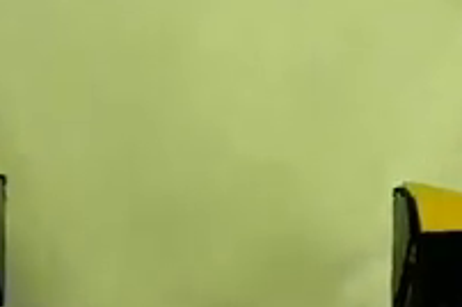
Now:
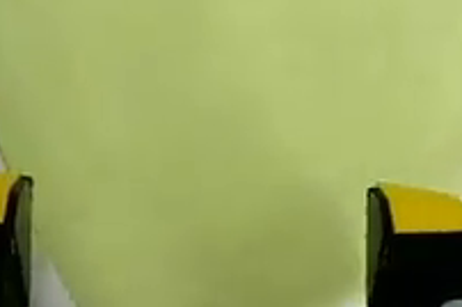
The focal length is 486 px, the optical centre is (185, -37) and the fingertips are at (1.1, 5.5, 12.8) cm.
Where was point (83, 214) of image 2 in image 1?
[65, 276]
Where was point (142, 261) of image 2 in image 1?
out of view
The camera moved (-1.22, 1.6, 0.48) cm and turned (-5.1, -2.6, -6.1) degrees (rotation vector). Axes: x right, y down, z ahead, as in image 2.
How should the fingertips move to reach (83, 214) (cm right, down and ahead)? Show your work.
In image 1: (65, 276)
Lens distortion: too large to triangulate
Depth ≈ 13.9 cm
Right of the camera ≈ -3.3 cm
Down from the camera ≈ 8.0 cm
Offset = (right, down, depth) - fingertips = (-3.3, 8.0, 13.9) - (1.1, 5.5, 12.8) = (-4.4, 2.5, 1.1) cm
Would closing now pinch that exact spot? no
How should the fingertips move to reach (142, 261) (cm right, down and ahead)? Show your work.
In image 1: out of view, so can't triangulate
Depth ≈ 13.0 cm
Right of the camera ≈ -1.4 cm
Down from the camera ≈ 9.2 cm
Offset = (right, down, depth) - fingertips = (-1.4, 9.2, 13.0) - (1.1, 5.5, 12.8) = (-2.5, 3.7, 0.2) cm
Would closing now pinch that exact spot? no
